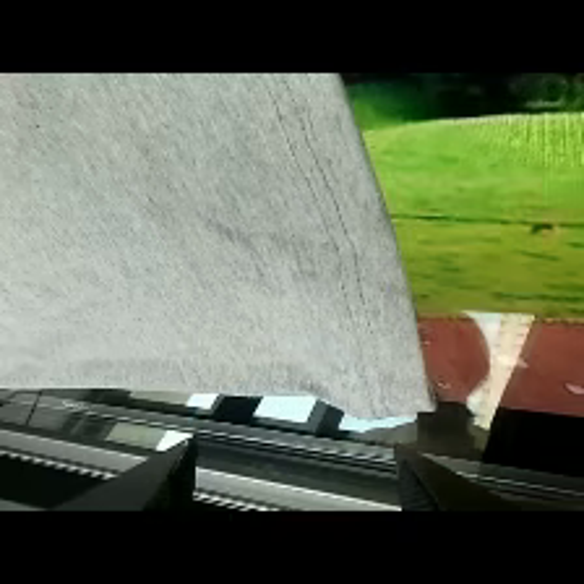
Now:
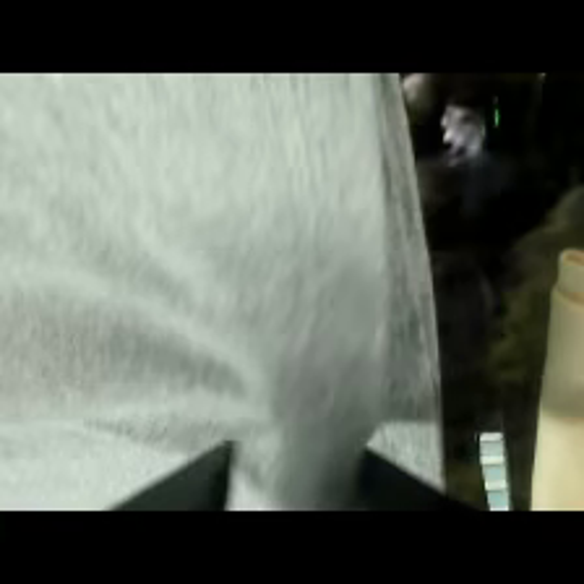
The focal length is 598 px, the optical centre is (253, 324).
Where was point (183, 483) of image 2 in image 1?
on the gripper
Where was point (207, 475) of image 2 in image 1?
on the gripper
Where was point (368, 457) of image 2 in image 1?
on the gripper
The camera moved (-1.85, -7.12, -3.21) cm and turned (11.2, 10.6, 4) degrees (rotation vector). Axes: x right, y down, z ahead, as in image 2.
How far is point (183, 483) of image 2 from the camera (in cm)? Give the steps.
Same point in image 1: it moves with the camera, so can't triangulate
Depth by eye ≈ 15.2 cm
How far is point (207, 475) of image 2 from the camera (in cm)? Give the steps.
Same point in image 1: it moves with the camera, so can't triangulate
Depth by eye ≈ 15.9 cm
